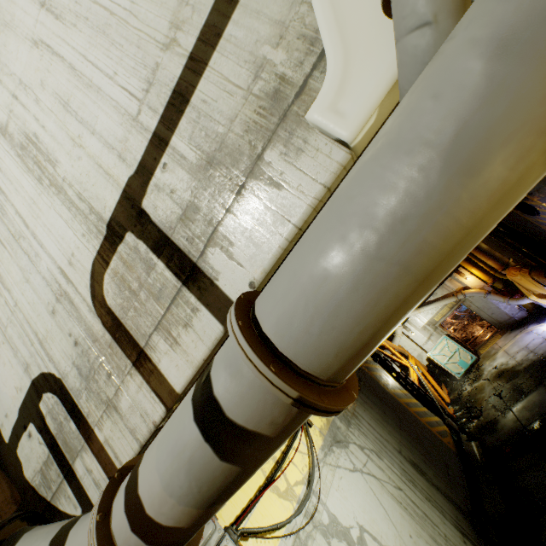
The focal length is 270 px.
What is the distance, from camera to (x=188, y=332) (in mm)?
1912

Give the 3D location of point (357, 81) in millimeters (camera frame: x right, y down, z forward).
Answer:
(400, -903, 1287)

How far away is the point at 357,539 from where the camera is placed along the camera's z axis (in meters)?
4.82

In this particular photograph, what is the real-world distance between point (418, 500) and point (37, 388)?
8.25m

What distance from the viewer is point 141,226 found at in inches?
81.5

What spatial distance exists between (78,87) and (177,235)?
1.70 metres

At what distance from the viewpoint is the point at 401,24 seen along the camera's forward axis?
102cm

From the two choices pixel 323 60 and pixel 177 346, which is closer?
pixel 323 60

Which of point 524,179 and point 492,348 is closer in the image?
point 524,179

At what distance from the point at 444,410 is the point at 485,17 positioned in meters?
16.0

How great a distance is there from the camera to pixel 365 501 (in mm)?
5617

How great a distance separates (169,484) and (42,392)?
7.96ft

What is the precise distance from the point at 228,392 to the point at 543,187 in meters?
10.8

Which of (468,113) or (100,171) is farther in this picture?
(100,171)

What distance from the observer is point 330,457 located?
603 cm

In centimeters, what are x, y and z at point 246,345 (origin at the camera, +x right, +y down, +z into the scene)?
(-9, 25, 96)

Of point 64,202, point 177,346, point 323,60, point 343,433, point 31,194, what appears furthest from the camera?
point 343,433

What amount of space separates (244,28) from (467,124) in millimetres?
1575

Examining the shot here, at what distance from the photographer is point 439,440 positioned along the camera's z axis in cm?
988

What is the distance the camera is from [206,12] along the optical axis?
1.75m

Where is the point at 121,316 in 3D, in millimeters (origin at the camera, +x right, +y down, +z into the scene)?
(-1222, 348, 2203)

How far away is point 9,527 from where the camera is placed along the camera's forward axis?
6.59ft

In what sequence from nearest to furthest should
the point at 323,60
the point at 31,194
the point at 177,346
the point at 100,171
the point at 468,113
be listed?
the point at 468,113, the point at 323,60, the point at 177,346, the point at 100,171, the point at 31,194
